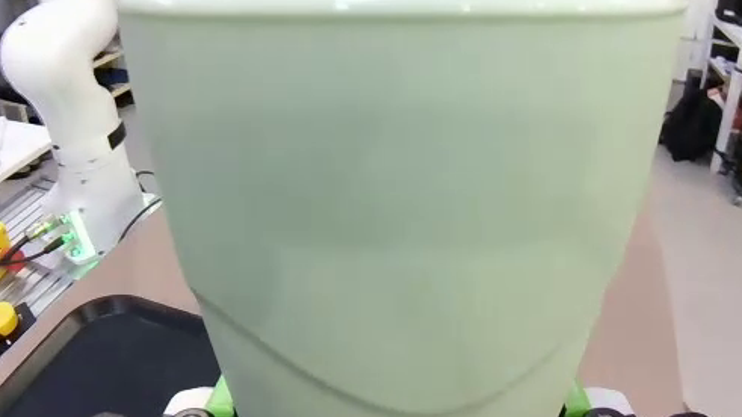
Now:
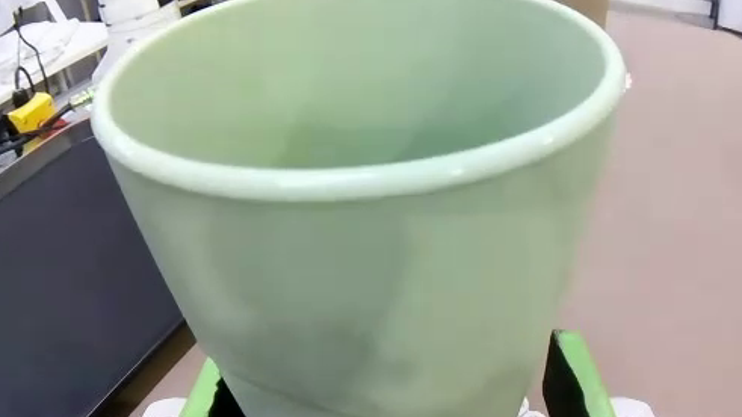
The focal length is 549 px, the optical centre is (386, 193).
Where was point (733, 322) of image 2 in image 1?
out of view
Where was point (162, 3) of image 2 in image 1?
[113, 146]
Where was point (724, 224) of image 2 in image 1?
[620, 389]
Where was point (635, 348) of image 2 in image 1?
out of view
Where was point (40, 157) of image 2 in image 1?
[53, 343]
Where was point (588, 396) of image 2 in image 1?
on the gripper
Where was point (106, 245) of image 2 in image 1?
out of view
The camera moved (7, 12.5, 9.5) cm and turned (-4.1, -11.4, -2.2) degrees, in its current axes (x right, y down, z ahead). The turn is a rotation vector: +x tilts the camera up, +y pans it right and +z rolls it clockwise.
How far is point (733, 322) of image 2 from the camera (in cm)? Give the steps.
Match in image 1: out of view, so can't triangulate
Estimated depth ≈ 21.8 cm
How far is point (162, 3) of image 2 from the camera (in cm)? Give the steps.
Match in image 1: (113, 146)
Lens distortion: too large to triangulate
Estimated depth ≈ 67.5 cm
